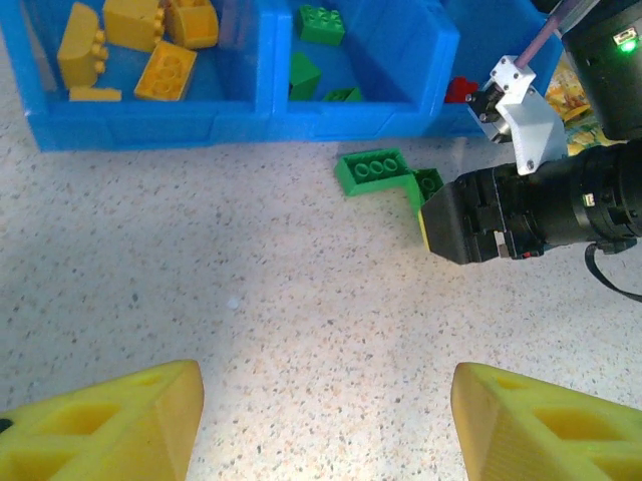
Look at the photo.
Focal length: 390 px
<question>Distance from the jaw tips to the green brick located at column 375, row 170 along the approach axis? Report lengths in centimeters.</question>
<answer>27.8 cm</answer>
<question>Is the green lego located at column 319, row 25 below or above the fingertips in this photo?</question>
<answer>above</answer>
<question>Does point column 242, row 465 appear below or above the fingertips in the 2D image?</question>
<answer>below</answer>
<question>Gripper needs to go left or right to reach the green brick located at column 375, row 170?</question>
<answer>right</answer>
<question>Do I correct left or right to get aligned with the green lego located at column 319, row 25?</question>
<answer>left</answer>
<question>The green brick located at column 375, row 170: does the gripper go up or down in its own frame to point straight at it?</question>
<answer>down</answer>
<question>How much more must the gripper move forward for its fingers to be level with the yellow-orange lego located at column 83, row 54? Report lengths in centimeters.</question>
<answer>24.4 cm</answer>
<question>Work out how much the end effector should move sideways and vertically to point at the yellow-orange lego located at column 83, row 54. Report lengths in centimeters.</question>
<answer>left by 18.0 cm and up by 6.5 cm</answer>
